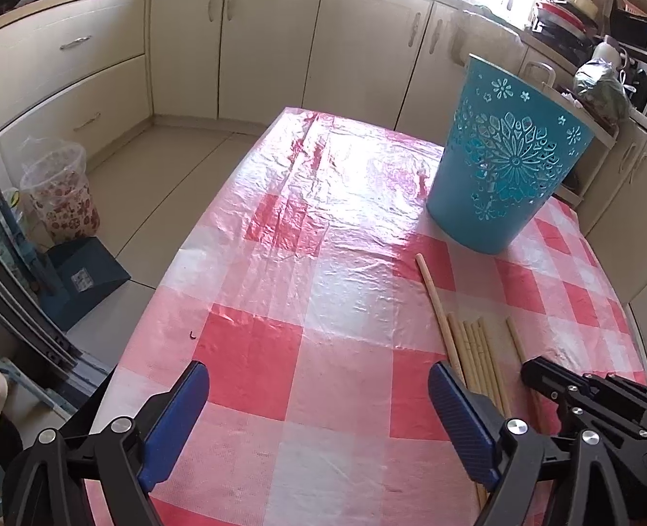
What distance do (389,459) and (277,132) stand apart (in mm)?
324

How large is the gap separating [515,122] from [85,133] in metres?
1.258

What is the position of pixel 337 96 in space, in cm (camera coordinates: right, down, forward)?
(5.6, -63.6, 100.2)

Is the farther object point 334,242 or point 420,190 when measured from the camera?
point 420,190

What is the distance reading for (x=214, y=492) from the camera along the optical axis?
0.097 meters

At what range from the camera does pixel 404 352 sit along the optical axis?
171 millimetres

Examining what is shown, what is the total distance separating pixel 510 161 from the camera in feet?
0.594

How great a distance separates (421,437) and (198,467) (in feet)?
0.379

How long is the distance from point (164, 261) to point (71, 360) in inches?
14.20

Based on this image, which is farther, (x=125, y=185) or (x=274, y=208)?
(x=125, y=185)

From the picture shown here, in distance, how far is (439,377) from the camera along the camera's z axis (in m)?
0.099

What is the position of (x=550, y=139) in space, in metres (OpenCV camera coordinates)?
(0.161, -0.091, 0.151)

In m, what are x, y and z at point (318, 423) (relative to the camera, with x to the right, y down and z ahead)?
(-0.002, 0.079, 0.132)

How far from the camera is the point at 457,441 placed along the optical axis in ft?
0.254

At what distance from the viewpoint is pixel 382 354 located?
16.7 cm

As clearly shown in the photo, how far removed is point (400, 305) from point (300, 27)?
1.084 m

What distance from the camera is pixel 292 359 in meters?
0.153

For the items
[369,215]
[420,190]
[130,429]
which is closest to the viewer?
[130,429]

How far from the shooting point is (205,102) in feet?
3.570

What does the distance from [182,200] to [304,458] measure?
920mm

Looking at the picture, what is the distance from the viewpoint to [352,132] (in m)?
0.362

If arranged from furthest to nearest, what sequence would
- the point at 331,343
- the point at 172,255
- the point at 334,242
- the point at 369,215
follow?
the point at 172,255 > the point at 369,215 > the point at 334,242 > the point at 331,343
